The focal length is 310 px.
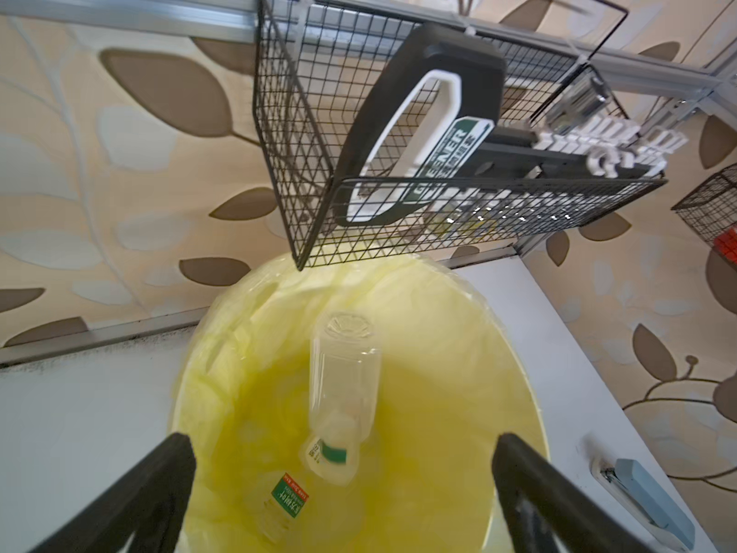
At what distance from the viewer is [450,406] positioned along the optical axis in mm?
334

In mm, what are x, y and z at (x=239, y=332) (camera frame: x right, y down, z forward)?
(-110, 45, 254)

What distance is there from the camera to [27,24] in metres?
0.175

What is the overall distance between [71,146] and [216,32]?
0.153 meters

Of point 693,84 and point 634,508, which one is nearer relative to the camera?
point 693,84

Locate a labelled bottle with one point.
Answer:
(286,498)

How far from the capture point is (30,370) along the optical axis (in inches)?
14.82

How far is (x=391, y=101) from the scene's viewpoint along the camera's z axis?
0.152 meters

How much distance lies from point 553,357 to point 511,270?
20.0 centimetres

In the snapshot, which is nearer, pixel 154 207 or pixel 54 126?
pixel 54 126

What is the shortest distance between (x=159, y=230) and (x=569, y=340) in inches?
31.37

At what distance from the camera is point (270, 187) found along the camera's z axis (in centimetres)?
36.2

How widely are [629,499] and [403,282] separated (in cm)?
58.2

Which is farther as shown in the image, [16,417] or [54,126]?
[16,417]

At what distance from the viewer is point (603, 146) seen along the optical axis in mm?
247

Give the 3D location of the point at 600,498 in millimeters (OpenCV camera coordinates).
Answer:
(388, 350, 554)

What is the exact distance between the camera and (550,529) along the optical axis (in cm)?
7.4

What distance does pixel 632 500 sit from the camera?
0.551 meters
